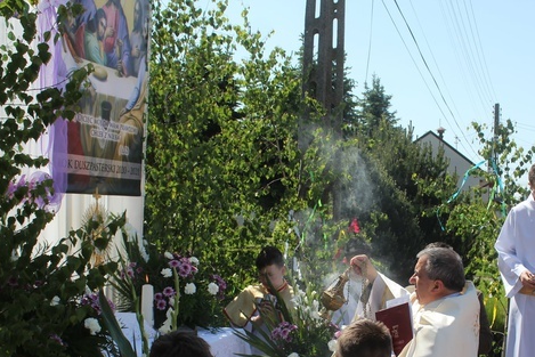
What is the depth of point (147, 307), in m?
5.188
